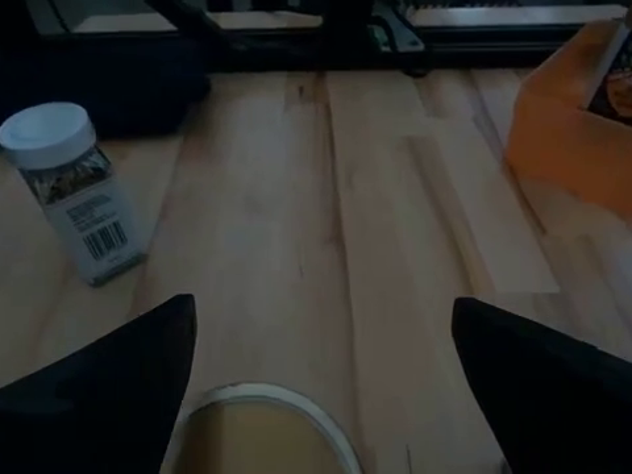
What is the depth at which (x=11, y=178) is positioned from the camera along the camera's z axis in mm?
345

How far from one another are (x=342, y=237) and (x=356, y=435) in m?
0.14

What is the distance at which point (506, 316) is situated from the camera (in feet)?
0.31

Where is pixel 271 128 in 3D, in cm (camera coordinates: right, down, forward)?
(-4.2, -10.3, 40.4)

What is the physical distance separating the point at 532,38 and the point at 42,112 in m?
0.52

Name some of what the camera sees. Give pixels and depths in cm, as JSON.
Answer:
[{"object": "tan-topped jar", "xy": [260, 428], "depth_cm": 10.9}]

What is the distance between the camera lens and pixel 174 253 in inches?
11.55

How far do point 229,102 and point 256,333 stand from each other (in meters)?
0.27

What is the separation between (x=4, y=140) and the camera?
0.20m

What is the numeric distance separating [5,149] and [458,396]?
264 millimetres

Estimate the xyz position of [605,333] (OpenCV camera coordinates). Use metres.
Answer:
(0.170, 0.057, 0.260)

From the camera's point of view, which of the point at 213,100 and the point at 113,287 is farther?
the point at 213,100

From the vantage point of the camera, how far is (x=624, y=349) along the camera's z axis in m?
0.25

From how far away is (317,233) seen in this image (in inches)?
12.23

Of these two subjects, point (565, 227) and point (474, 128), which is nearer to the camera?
point (565, 227)

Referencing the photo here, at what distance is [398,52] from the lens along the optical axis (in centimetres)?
47.5

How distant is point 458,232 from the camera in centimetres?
31.5

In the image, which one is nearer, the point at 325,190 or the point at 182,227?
the point at 182,227
